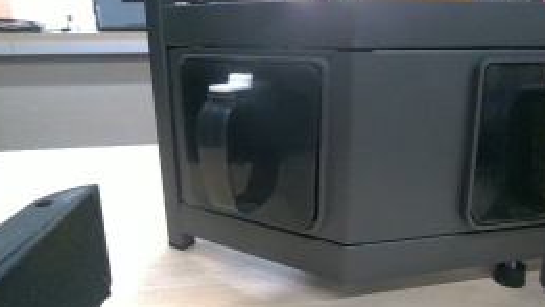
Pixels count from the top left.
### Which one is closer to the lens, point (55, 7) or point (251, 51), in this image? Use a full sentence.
Measured from the camera, the closer of point (55, 7) and point (251, 51) is point (251, 51).

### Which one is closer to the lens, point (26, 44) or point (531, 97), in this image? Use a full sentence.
Measured from the camera, the closer of point (26, 44) and point (531, 97) is point (531, 97).

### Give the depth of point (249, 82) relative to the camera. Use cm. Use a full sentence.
Point (249, 82) sits 19.7 centimeters from the camera.

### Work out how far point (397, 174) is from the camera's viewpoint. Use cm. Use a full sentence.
Measured from the camera, point (397, 174) is 19.9 centimeters away.

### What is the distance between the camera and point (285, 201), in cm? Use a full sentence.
Relative to the camera, point (285, 201) sits at a depth of 21.3 centimeters.

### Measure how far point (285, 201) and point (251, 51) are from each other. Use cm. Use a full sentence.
The straight-line distance between point (285, 201) and point (251, 51) is 7.0 centimeters.

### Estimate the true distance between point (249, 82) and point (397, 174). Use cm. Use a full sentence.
The estimated distance from point (397, 174) to point (249, 82) is 7.6 centimeters.

